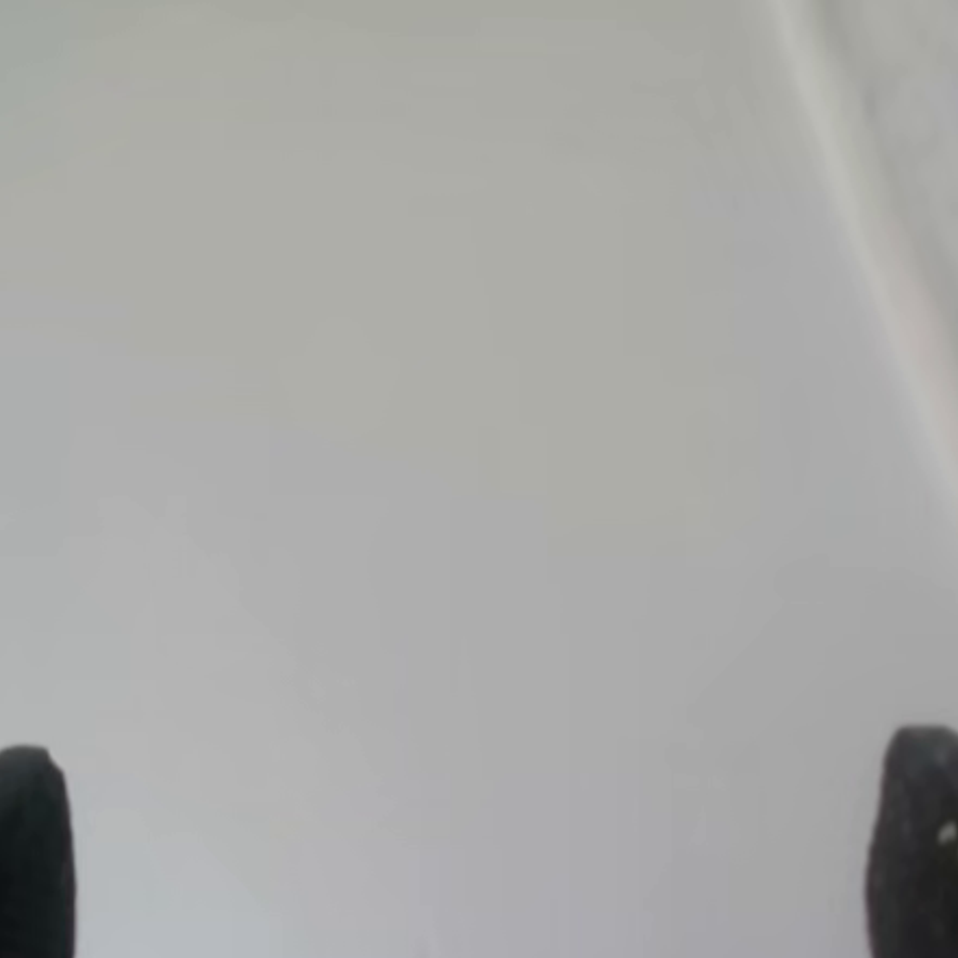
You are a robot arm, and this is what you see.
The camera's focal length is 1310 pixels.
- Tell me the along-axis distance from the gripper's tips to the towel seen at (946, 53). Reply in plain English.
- Approximately 382 mm.
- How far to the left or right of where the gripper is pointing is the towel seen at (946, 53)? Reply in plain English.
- 183 mm to the right, more or less.
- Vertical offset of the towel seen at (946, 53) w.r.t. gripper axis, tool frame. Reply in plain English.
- About 27 mm up.
